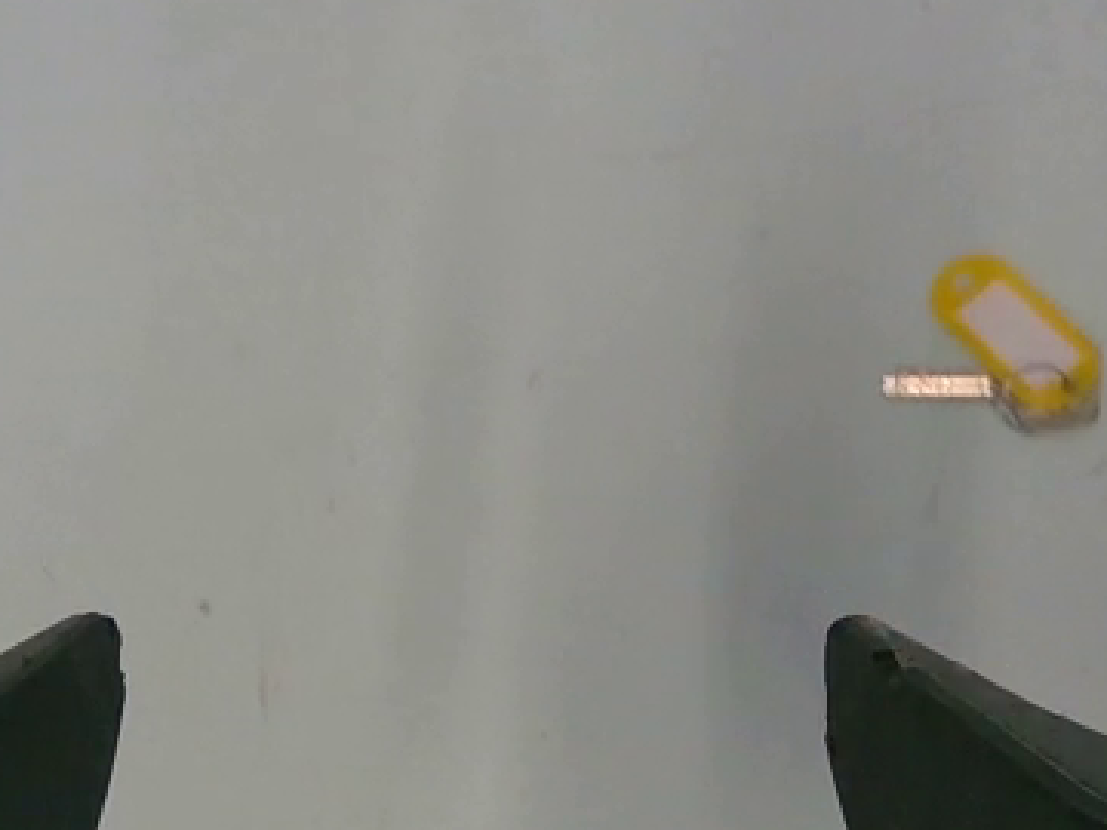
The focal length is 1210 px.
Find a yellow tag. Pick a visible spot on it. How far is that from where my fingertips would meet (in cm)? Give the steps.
Where the fingertips would meet: pixel (468, 637), depth ≈ 14.9 cm
Yellow tag: pixel (1040, 358), depth ≈ 30.9 cm
Forward = object depth − fingertip depth = 30.9 − 14.9 = 16.0 cm
Right of the fingertips ≈ 14.7 cm
Down from the fingertips ≈ -5.4 cm
Distance = √(forward² + right² + down²) = √(16.0² + 14.7² + (-5.4)²) = 22.4 cm
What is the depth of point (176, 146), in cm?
44.0
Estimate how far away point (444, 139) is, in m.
0.394
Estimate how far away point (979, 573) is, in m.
0.307
